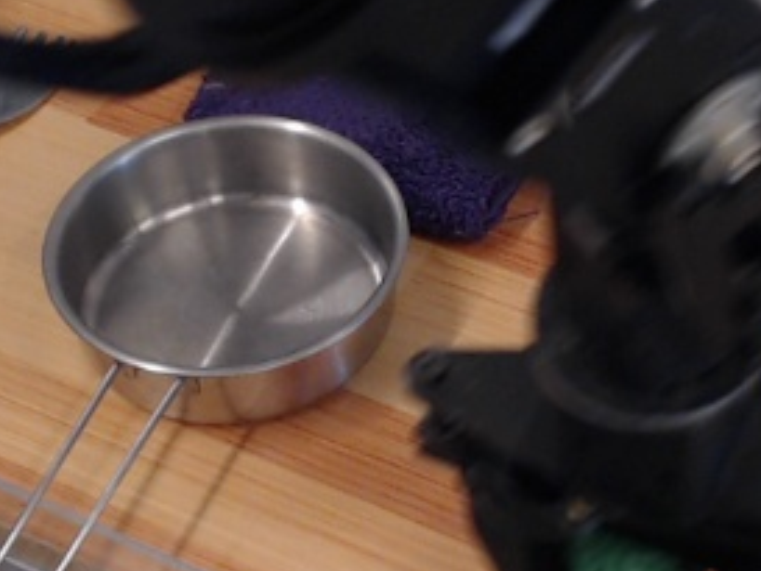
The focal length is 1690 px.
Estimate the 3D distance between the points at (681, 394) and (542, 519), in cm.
7.3
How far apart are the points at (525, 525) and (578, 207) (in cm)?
10.0
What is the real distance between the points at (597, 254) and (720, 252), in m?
0.028
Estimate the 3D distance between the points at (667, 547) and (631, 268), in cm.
10.3
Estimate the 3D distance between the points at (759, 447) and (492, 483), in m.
0.053
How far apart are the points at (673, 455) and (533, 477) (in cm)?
5.3
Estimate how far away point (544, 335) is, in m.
0.283
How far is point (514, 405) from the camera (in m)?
0.329
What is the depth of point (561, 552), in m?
0.371
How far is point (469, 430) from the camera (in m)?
0.348
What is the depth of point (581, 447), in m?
0.306
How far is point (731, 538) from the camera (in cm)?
30.8
